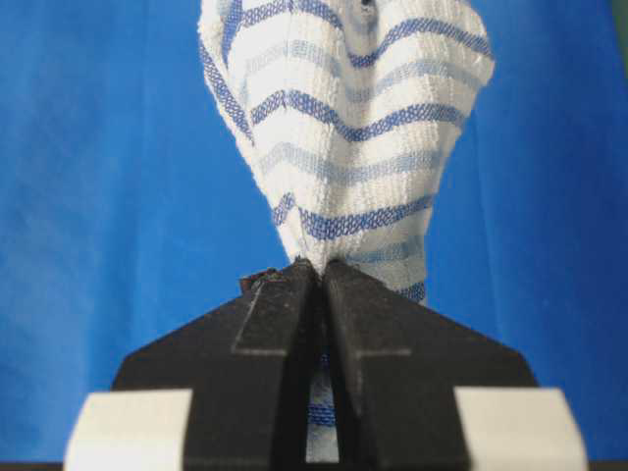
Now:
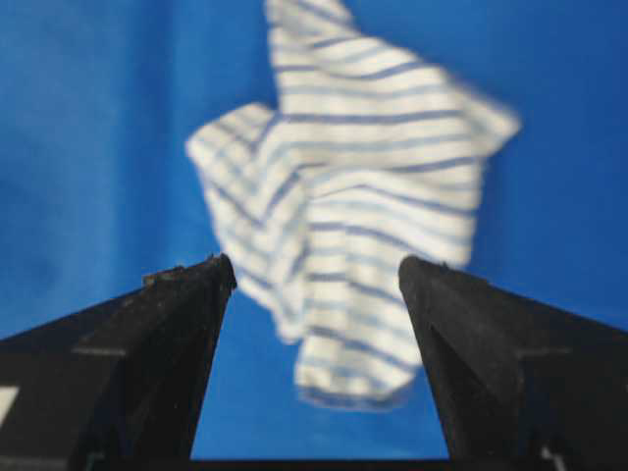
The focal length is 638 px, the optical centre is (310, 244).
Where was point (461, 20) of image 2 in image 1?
hidden
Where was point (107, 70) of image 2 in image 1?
[78, 250]
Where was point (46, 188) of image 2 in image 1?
[30, 340]
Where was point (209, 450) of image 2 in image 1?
out of view
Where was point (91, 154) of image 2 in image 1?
[66, 312]
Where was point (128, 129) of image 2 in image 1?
[93, 292]
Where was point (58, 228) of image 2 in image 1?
[39, 370]
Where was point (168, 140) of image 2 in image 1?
[124, 298]
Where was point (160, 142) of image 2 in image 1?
[118, 300]
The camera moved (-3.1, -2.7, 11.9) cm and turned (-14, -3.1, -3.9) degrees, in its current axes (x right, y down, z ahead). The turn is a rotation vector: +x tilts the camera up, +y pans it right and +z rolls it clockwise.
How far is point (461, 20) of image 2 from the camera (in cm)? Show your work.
Same point in image 1: hidden, so can't triangulate
Estimated depth ≈ 36.1 cm
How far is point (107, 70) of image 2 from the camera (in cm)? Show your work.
Same point in image 1: (78, 250)
Lens distortion: small
With the camera's turn undone = (78, 250) rotated by (14, 3.1, 3.9) degrees = (116, 78)
Parallax in x = 116 - 107 = 9 px, too small to triangulate
Estimated depth ≈ 34.4 cm
